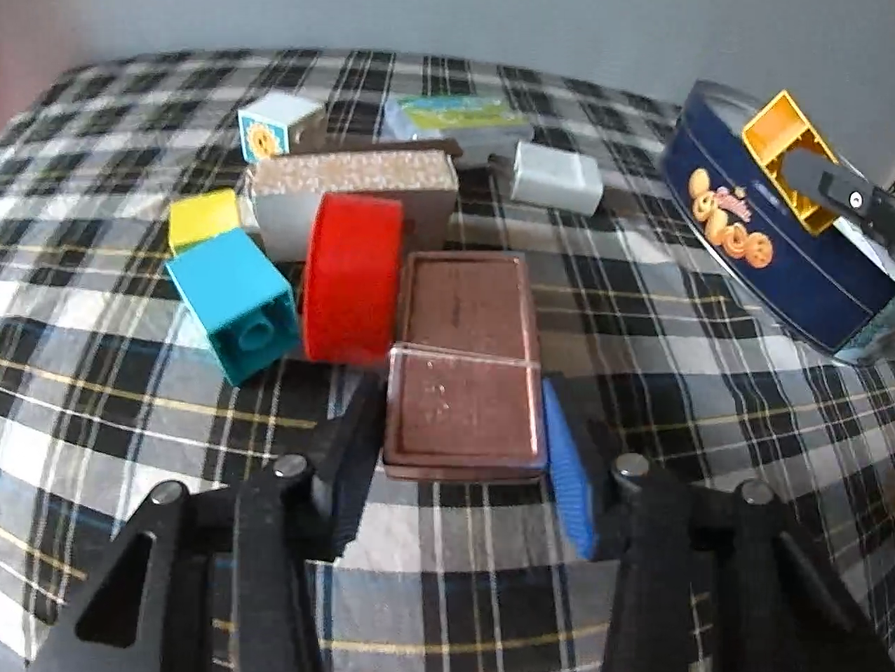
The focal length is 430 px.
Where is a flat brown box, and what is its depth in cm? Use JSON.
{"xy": [464, 330], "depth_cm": 11.9}
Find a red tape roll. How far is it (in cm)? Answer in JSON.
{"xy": [352, 281], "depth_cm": 10.7}
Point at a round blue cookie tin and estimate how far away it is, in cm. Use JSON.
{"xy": [790, 274], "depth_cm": 17.3}
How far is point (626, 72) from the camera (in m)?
0.391
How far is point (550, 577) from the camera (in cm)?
10.2
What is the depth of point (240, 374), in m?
0.122
